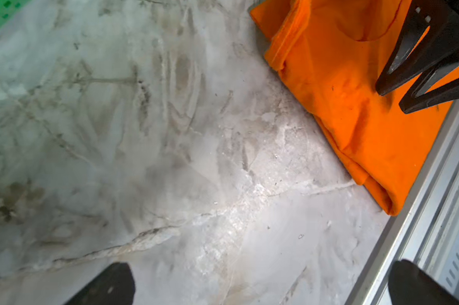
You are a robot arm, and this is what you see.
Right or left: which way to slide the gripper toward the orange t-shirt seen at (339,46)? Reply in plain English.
To reach the orange t-shirt seen at (339,46), the hand has to go right.
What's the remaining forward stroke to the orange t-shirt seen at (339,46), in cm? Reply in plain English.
The approach-axis offset between the TCP and the orange t-shirt seen at (339,46) is 16.4cm.
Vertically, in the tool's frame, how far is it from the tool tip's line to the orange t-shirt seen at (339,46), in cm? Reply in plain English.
The up/down move of the end effector in its own frame that lines it up with the orange t-shirt seen at (339,46) is 4.4cm up.
